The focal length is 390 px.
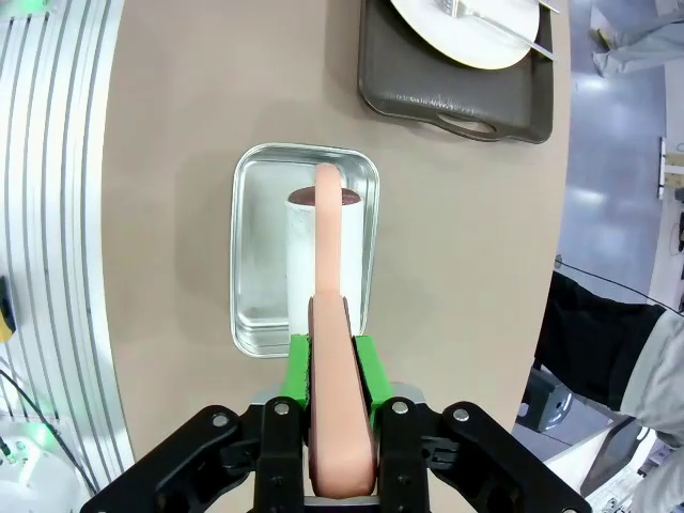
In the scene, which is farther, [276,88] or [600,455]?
[600,455]

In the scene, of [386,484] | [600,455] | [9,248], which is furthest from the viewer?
[600,455]

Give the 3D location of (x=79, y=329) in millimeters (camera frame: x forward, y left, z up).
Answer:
(438, 359, -90)

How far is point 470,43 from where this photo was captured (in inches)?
14.87

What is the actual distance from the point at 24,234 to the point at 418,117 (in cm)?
50.7

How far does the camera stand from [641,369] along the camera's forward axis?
735mm

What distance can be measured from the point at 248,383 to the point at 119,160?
10.17 inches

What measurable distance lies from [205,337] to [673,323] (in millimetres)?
1032

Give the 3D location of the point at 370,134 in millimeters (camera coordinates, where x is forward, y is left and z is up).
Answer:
(381, -28, 133)

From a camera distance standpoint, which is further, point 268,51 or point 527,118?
point 527,118

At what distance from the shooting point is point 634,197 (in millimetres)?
1869

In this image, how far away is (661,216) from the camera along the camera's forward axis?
2088 mm

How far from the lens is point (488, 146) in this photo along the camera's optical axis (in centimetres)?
44.0

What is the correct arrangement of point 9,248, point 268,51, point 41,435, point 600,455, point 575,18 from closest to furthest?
1. point 268,51
2. point 9,248
3. point 41,435
4. point 600,455
5. point 575,18

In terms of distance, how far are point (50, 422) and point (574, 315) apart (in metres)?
1.295

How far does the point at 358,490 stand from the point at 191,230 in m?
0.300

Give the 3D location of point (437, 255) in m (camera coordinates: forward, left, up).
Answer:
(0.445, -0.111, 0.010)

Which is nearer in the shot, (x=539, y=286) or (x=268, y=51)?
(x=268, y=51)

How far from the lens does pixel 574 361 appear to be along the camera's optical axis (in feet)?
3.222

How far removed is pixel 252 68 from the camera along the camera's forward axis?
32.2cm

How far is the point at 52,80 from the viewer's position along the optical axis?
351mm

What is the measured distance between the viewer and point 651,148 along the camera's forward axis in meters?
1.884

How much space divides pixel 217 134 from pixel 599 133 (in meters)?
2.021
